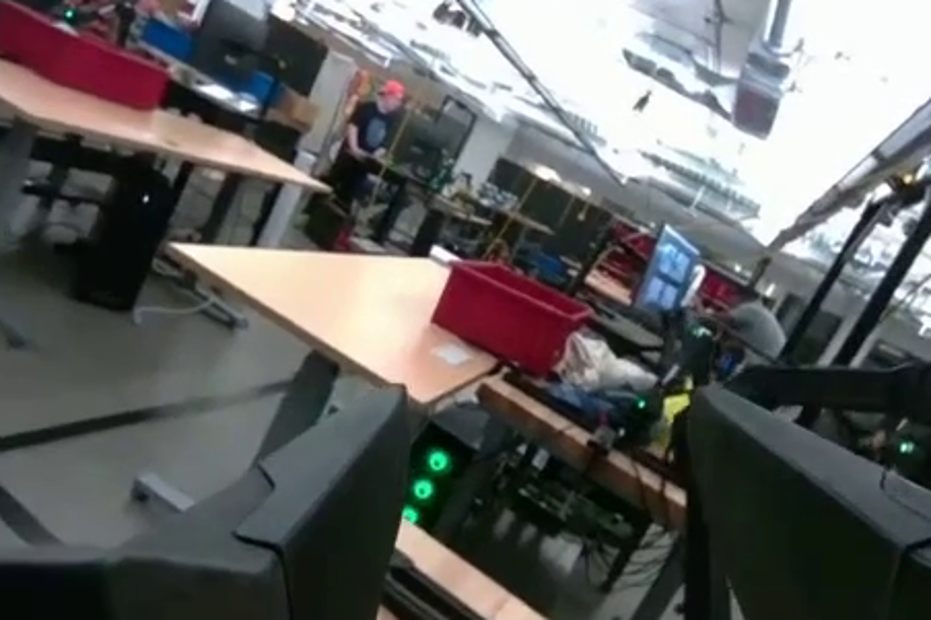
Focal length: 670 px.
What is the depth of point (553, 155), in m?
5.233
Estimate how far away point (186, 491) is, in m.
2.169
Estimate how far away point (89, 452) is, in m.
2.110
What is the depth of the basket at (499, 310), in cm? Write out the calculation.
Actual size ≈ 42.5 cm
Edge pixels: (447, 286), (566, 343)
Apparent size = √((566 − 447)² + (343 − 286)²) = 132 px
Depth = focal length × actual size / apparent size = 670 × 42.5 / 132 = 215.7 cm
